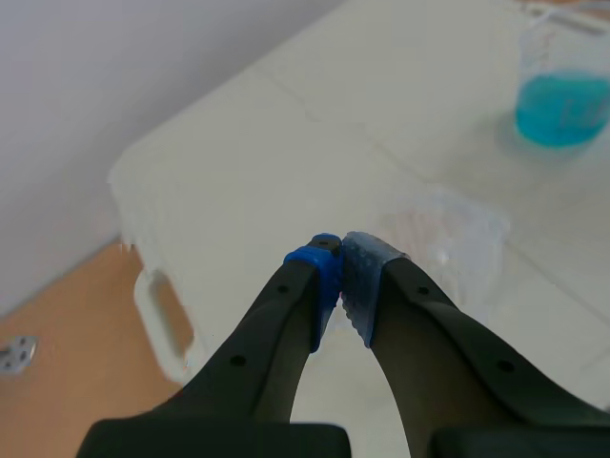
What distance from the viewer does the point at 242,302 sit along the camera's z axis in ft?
1.12

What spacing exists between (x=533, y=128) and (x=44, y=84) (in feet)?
2.07

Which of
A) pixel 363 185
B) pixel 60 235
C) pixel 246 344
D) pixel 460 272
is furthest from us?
pixel 60 235

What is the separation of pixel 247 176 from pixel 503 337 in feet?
0.98

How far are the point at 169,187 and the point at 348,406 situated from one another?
0.32 m

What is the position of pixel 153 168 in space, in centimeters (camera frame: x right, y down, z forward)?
(-19.7, -8.7, 47.8)

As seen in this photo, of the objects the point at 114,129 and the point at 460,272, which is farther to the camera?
the point at 114,129

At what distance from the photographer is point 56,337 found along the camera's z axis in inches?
25.57

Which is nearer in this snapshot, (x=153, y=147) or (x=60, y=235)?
(x=153, y=147)

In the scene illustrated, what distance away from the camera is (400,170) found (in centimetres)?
37.5

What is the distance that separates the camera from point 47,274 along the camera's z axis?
72.0 cm

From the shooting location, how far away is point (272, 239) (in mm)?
373

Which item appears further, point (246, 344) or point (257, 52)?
point (257, 52)

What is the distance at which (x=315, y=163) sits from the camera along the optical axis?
410 mm

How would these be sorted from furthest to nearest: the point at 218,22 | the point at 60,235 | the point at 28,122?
the point at 60,235 > the point at 218,22 > the point at 28,122

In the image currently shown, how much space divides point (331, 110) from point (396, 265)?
0.39 m

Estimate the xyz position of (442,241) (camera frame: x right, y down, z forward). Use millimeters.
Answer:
(116, 5, 323)

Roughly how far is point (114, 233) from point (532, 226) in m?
0.72

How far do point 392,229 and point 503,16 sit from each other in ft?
1.07

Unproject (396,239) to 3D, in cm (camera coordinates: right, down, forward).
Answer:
(7.9, 0.2, 33.7)

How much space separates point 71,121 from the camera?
58.5 centimetres

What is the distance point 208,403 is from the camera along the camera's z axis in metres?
0.06

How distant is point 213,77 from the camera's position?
67.2 cm
